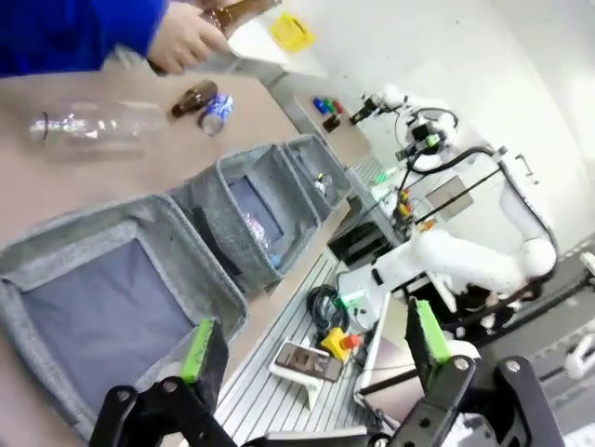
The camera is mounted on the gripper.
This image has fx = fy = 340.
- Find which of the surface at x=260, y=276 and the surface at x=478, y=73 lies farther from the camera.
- The surface at x=478, y=73 lies farther out.
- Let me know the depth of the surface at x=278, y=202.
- 0.8m from the camera.
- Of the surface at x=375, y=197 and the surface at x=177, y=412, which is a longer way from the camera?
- The surface at x=375, y=197 is the farther one.
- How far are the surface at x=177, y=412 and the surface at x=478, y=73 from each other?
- Around 3.3m, point to point.
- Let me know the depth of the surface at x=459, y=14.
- The depth is 2.4m.
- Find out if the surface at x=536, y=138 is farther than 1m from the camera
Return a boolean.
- True
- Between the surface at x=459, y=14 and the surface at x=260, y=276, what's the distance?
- Just about 3.1m.
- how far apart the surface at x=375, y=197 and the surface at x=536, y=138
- Close to 2.0m.
